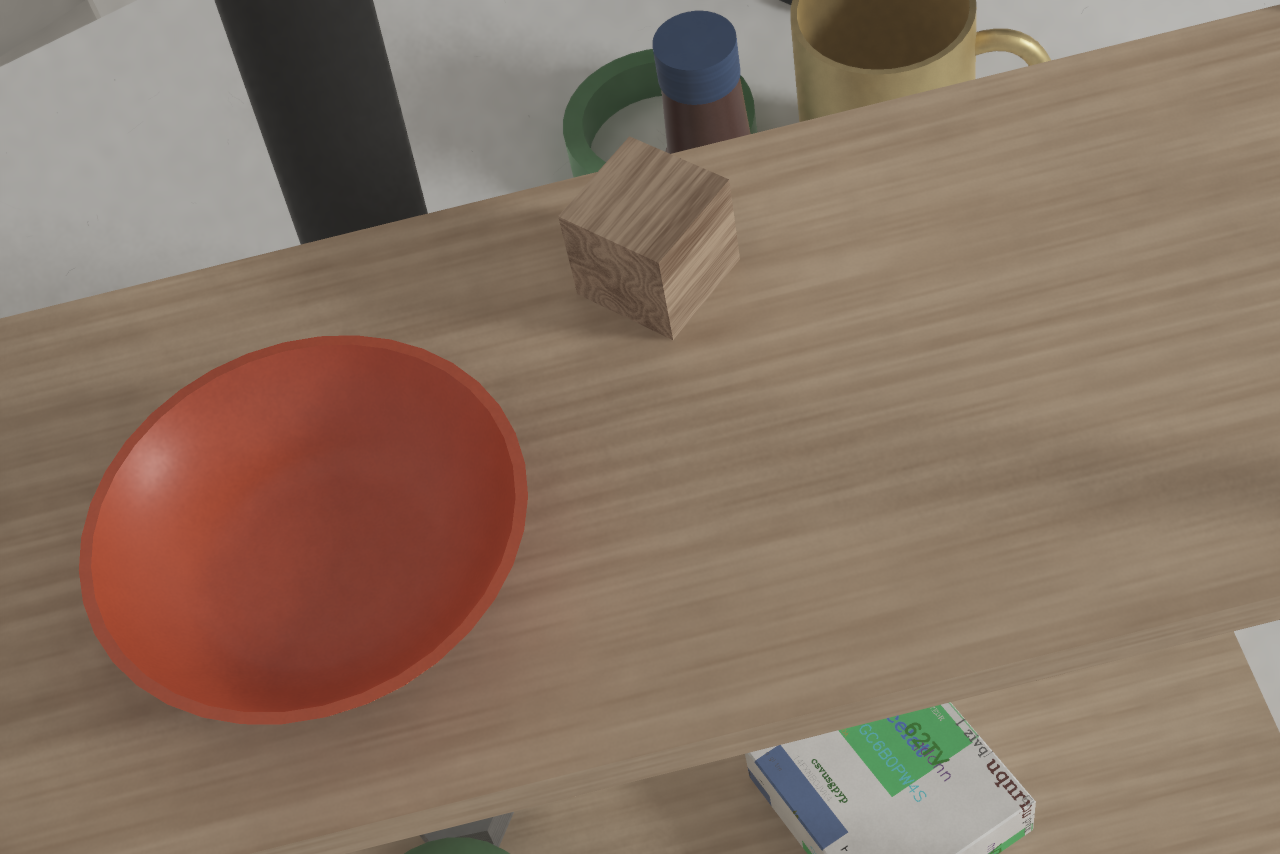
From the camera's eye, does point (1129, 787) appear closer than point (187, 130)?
Yes

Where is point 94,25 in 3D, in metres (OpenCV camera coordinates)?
(-0.308, -0.226, 1.075)

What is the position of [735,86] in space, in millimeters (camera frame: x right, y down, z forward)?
(34, -122, 683)

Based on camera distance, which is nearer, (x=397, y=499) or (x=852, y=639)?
(x=852, y=639)

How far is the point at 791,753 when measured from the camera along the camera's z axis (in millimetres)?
721

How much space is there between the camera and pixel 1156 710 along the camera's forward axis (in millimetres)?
742

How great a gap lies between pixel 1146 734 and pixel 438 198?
0.442 metres

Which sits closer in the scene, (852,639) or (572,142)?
(852,639)

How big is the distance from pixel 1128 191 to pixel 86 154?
0.667 meters

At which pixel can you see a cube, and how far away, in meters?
(651, 237), 0.480 meters

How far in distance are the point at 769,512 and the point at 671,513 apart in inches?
0.95

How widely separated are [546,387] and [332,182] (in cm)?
17.4

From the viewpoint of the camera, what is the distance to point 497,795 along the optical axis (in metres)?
0.434

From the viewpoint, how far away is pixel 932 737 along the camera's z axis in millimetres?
718

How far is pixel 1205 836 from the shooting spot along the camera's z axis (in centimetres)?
71.0

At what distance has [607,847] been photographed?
2.423 ft

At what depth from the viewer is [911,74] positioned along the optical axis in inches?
32.25

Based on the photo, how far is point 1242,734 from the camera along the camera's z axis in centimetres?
73.1
